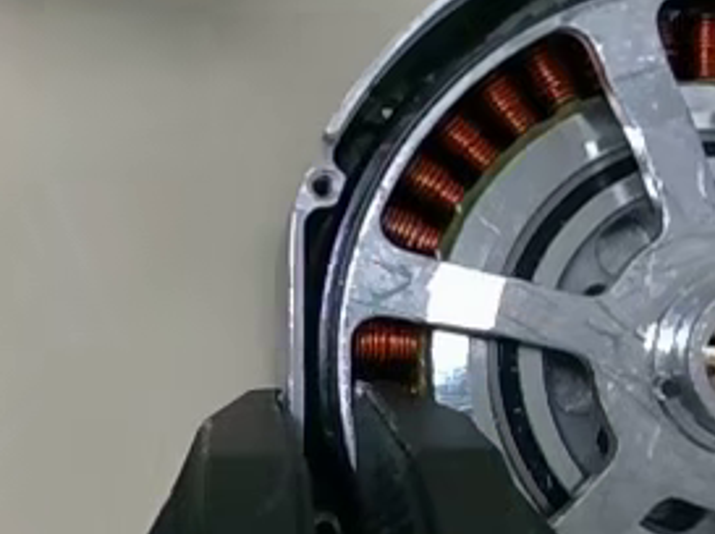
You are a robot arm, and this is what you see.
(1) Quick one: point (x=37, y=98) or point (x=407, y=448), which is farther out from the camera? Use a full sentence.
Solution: Out of point (x=407, y=448) and point (x=37, y=98), the one further from the camera is point (x=37, y=98).
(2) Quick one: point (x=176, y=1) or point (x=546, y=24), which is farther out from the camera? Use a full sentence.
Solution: Out of point (x=546, y=24) and point (x=176, y=1), the one further from the camera is point (x=176, y=1).
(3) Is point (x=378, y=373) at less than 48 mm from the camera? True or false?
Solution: false
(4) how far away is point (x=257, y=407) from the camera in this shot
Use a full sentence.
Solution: Point (x=257, y=407) lies at roughly 89 mm from the camera.
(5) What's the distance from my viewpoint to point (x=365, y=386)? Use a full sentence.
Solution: From where the picture was taken, point (x=365, y=386) is about 97 mm away.
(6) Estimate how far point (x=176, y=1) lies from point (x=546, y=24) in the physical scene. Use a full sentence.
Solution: The estimated distance from point (x=176, y=1) to point (x=546, y=24) is 52 mm.
